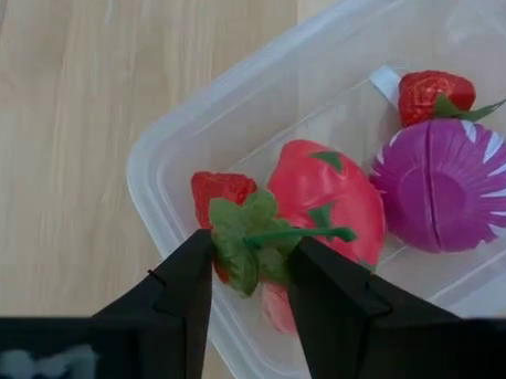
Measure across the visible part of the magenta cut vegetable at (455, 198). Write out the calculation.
True size ≈ 5.2 cm
Opposite edges: (429, 120), (473, 249)
Apparent size = √((473 - 429)² + (249 - 120)²) = 136 px
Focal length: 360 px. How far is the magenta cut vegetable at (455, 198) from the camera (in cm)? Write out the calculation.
Depth = focal length · true size / apparent size = 360 · 5.2 / 136 = 13.8 cm
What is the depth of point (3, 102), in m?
0.221
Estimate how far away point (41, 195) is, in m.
0.205
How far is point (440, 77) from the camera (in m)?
0.157
